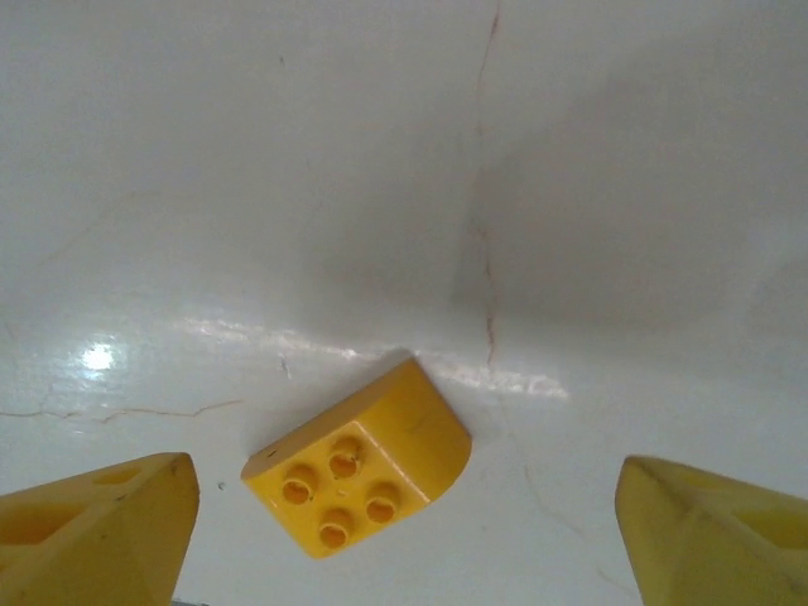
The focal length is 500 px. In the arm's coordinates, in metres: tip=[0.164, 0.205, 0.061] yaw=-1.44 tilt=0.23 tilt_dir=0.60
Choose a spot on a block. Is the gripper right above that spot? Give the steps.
Block: pixel (360, 470)
Going straight down, the gripper lands at: (424, 388)
Error right in the image: about -0.014 m
Error up in the image: about -0.016 m
Image right, in the arm's axes = (cos(yaw), sin(yaw)) = (cos(-1.44), sin(-1.44)) = (0.130, -0.991)
Image up, in the arm's axes = (-sin(yaw), cos(yaw)) = (0.991, 0.130)
Move = error right * image right + error up * image up = -0.014 * (0.130, -0.991) + (-0.016) * (0.991, 0.130) = (-0.018, 0.012) m
Goal = tip + move = (0.164, 0.205) + (-0.018, 0.012) = (0.146, 0.217) m
Length of the move = sqrt((-0.018)^2 + 0.012^2) = 0.022 m
Lined up (within 0.02 m)? 0.022 >= 0.02, so no
